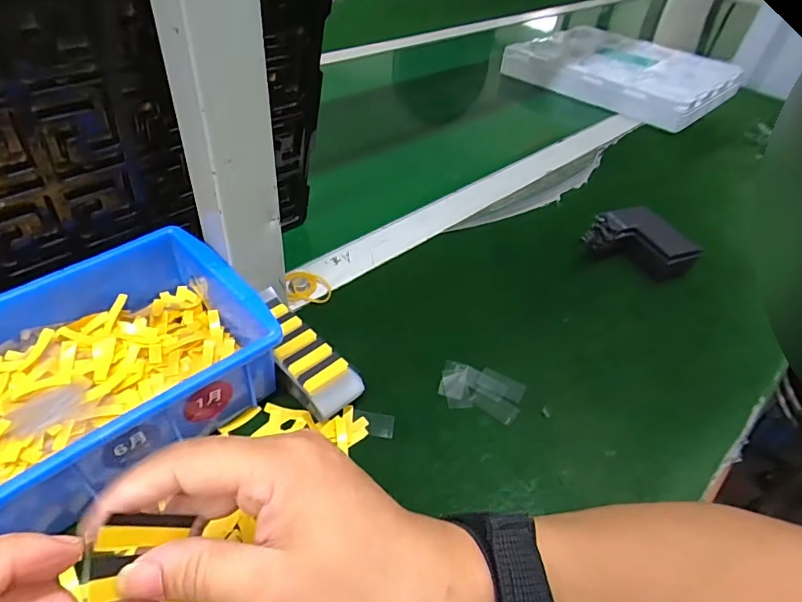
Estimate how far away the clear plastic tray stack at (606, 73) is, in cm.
82.3
